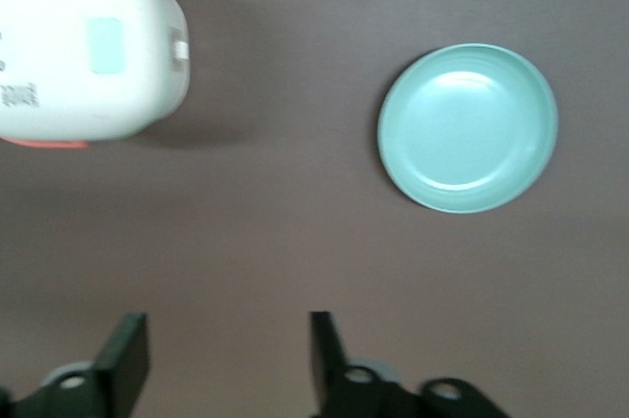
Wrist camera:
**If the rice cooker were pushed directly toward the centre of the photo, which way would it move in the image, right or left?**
Right.

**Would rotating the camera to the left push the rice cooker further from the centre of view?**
No.

